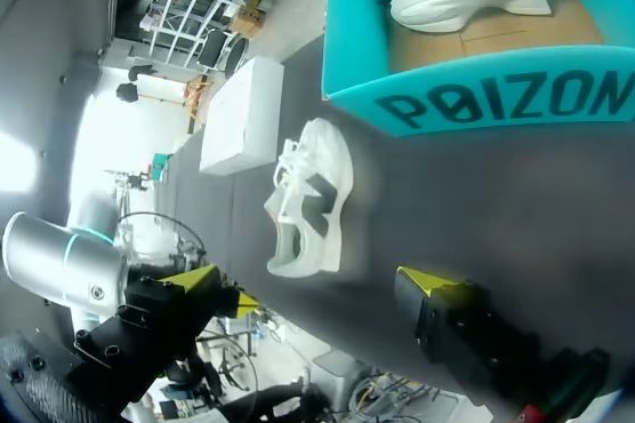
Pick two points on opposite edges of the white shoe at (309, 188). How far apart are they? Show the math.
Actual size ~ 28.0 cm
Edges: (295, 277), (321, 119)
Size in the image = sqrt((321 - 295)**2 + (277 - 119)**2) = 160 px
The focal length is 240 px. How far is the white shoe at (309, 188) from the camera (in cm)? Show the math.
Depth = focal length * actual size / size in the image = 240 * 28.0 / 160 = 42.0 cm
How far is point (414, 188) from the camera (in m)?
0.33
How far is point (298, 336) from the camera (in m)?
1.59
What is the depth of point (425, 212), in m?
0.31
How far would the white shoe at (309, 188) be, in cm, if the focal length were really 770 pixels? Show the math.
Depth = focal length * actual size / size in the image = 770 * 28.0 / 160 = 134.8 cm
